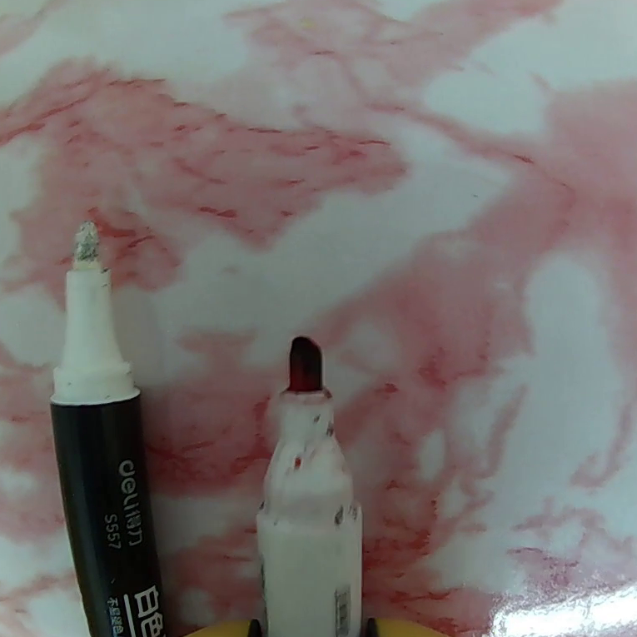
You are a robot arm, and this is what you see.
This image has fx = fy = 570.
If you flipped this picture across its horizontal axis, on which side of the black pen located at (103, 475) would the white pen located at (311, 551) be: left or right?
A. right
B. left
A. right
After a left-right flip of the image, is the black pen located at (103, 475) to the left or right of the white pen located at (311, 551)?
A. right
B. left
A. right
